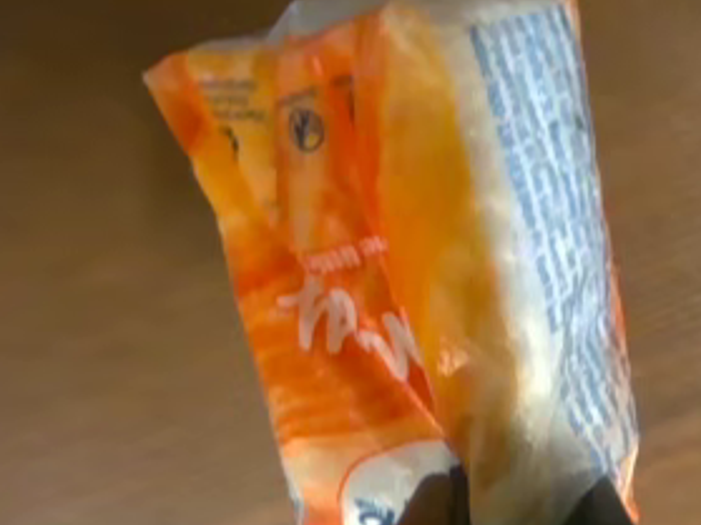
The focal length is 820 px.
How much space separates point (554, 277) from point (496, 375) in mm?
12

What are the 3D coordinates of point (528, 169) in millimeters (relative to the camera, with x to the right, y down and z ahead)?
(18, -9, 80)

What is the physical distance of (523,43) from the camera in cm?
8.1

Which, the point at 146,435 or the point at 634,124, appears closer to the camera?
the point at 634,124

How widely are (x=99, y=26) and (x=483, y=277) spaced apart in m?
0.134

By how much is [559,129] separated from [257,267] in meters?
0.053

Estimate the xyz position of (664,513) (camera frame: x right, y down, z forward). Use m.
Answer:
(0.076, 0.062, 0.191)

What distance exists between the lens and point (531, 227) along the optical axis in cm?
8.0

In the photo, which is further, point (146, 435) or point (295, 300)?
point (146, 435)

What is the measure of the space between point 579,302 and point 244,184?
52mm

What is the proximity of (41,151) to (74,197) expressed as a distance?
0.012m

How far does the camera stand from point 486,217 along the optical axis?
3.10 inches

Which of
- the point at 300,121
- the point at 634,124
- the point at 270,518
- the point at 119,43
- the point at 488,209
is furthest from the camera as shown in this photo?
the point at 270,518

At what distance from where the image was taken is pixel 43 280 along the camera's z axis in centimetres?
21.2

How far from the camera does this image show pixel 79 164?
19.8 centimetres

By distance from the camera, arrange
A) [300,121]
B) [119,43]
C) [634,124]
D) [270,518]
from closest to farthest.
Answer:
[300,121] < [634,124] < [119,43] < [270,518]

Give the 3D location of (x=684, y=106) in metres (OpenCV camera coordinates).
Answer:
(0.068, -0.032, 0.156)

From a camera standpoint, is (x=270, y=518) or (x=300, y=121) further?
(x=270, y=518)

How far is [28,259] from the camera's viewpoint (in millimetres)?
211

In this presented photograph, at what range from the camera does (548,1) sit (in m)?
0.083

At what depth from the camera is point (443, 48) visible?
0.256 feet

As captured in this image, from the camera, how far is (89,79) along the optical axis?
0.189 metres
